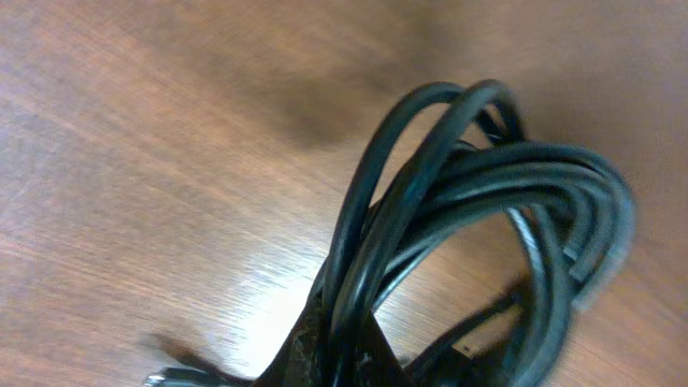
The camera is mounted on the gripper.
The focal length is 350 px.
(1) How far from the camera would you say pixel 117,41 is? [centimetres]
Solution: 15.6 centimetres
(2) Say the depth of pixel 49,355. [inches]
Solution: 7.5 inches
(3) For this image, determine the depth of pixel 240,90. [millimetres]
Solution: 177 millimetres
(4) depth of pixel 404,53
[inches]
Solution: 7.7 inches
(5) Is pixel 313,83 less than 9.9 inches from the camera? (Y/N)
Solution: Y
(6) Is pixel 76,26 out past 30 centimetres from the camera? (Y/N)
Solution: N
